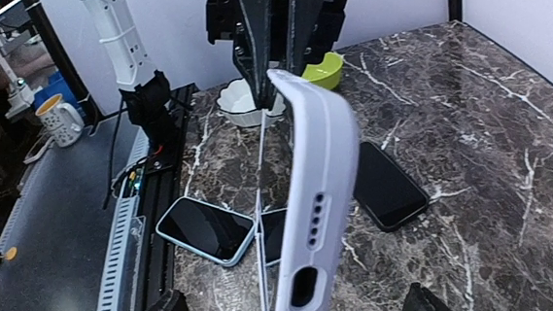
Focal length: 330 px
> Does the left half of the photo contain more or less of the black phone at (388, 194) than the right half?
Less.
> Which border of the frame, left or right, lies furthest from the black phone?
Left.
